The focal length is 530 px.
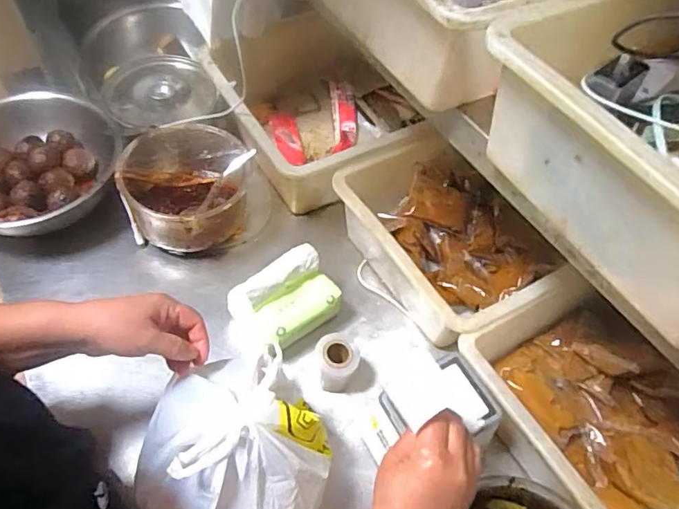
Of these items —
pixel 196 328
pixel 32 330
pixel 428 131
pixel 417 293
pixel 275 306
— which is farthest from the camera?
pixel 428 131

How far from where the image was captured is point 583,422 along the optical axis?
60.6cm

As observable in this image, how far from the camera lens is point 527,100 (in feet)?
1.313

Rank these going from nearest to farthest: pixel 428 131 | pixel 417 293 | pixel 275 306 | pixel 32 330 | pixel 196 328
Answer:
pixel 32 330, pixel 196 328, pixel 275 306, pixel 417 293, pixel 428 131

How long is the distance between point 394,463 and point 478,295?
0.337m

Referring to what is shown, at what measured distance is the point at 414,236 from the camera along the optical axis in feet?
2.380

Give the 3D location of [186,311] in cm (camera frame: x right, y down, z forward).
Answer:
(-14.7, 5.5, 49.4)

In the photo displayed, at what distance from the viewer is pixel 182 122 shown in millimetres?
758

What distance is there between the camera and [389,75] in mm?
559

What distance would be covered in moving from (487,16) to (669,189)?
0.182 meters

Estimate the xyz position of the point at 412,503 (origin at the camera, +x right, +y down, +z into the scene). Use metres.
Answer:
(0.055, 0.188, 0.397)

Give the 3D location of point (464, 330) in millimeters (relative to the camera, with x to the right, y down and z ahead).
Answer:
(136, 85, 590)

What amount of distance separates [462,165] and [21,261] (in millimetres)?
642

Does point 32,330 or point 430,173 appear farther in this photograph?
point 430,173

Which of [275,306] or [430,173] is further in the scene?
[430,173]

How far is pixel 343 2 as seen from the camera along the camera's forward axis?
0.558 meters

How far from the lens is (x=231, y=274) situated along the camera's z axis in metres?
0.730

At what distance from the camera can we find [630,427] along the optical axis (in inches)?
24.24

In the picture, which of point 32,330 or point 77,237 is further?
point 77,237

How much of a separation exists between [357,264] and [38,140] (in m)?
0.530

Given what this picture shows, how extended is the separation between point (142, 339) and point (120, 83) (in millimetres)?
519

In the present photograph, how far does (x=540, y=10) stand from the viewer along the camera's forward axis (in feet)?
1.376

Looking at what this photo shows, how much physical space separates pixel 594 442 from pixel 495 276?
234 mm
